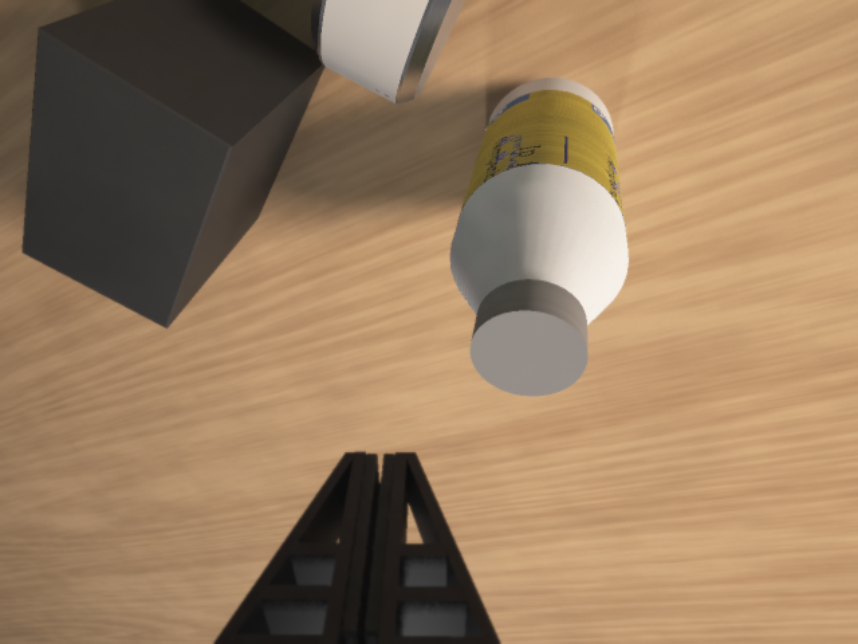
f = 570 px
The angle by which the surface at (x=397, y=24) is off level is 10°.
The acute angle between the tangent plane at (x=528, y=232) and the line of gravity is 28°.
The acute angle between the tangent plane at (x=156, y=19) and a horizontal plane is 90°.
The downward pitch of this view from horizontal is 48°.
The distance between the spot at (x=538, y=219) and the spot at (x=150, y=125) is 121 millimeters.
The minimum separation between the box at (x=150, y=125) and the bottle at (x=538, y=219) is 73 millimeters.
